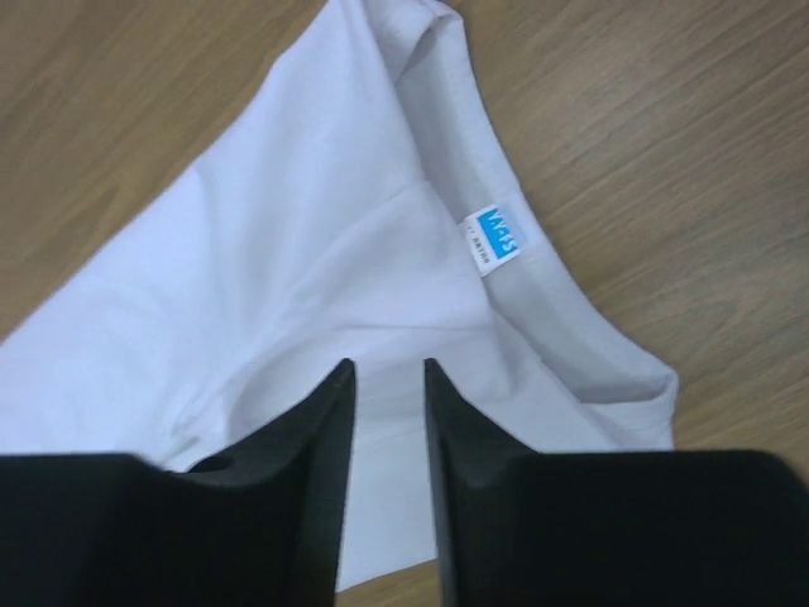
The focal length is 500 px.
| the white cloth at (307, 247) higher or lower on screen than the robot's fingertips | Higher. |
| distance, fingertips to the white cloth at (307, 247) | 12 cm. |
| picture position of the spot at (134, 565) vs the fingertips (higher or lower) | Lower. |
